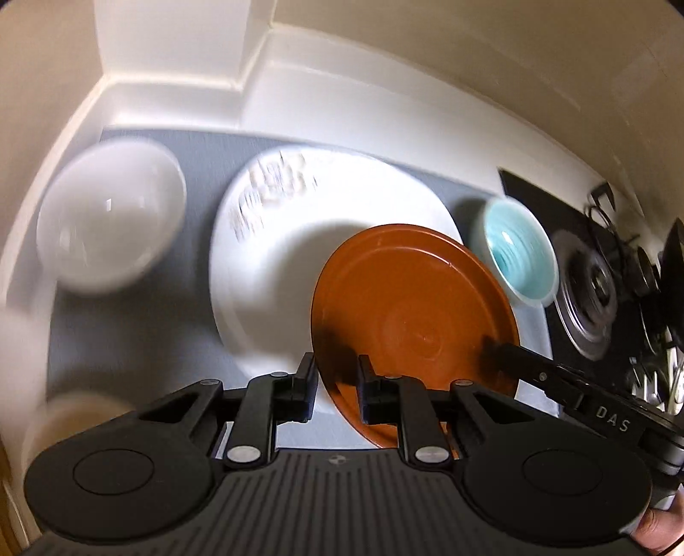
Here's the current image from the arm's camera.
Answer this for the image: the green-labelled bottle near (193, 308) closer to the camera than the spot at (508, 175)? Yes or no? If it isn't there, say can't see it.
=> can't see it
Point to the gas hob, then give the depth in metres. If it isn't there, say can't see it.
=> (599, 291), 0.378m
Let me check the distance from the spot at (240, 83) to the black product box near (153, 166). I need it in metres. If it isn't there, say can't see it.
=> can't see it
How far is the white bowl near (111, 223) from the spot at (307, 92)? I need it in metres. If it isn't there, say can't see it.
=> 0.284m
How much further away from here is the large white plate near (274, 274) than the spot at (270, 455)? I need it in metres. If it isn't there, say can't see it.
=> 0.194m
